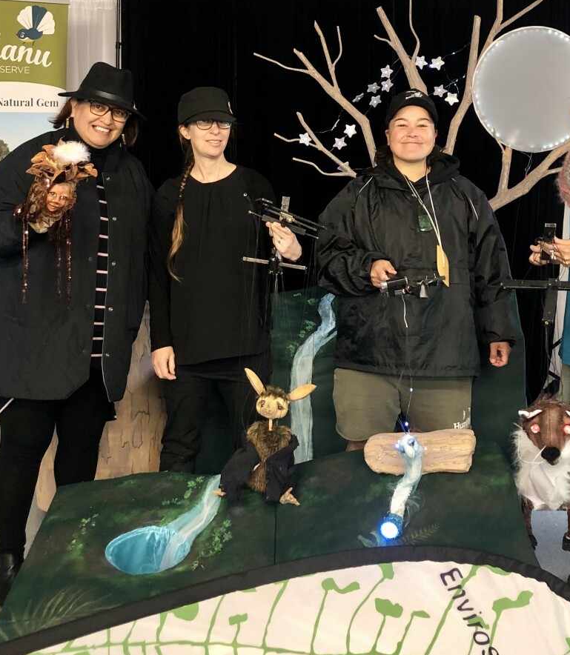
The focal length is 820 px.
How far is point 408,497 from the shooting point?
1.94 metres

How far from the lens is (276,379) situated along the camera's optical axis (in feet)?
8.55

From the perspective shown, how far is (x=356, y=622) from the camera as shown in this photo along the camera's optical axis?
5.38ft

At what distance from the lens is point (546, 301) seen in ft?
6.65

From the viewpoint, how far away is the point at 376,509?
6.39 feet

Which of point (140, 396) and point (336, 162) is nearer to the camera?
point (140, 396)

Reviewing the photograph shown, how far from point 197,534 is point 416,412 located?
69 centimetres

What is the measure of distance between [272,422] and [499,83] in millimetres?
1250

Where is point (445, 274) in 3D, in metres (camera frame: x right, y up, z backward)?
(0.40, 0.13, -2.06)

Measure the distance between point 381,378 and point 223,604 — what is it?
2.52 feet

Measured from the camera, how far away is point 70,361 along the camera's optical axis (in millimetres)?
2065

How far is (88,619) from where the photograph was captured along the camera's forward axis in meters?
1.66

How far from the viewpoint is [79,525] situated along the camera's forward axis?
1935 mm

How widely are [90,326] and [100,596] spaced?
677mm

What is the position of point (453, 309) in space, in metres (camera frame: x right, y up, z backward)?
(0.43, 0.05, -2.09)

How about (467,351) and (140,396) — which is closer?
(467,351)

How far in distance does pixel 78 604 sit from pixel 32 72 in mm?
3143

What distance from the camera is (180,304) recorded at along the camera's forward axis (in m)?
2.24

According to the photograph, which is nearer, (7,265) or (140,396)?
(7,265)

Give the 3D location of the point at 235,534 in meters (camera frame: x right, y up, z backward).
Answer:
(-0.11, -0.48, -1.89)

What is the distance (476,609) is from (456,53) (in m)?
3.50

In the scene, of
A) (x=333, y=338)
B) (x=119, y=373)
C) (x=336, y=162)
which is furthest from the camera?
(x=336, y=162)

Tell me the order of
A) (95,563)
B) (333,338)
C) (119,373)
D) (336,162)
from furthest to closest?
(336,162) > (333,338) > (119,373) > (95,563)
